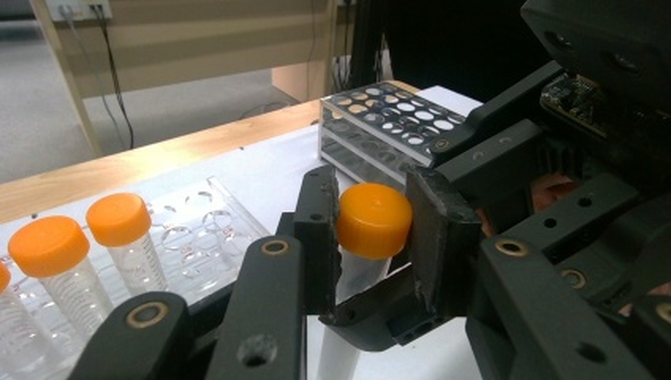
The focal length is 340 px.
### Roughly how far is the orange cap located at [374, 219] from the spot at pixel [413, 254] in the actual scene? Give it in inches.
0.6 inches

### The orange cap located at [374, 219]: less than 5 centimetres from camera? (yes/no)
no

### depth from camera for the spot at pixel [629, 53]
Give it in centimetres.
7.0 centimetres

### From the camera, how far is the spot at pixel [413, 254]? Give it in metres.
0.094 metres

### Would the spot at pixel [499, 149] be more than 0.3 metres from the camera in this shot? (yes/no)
no

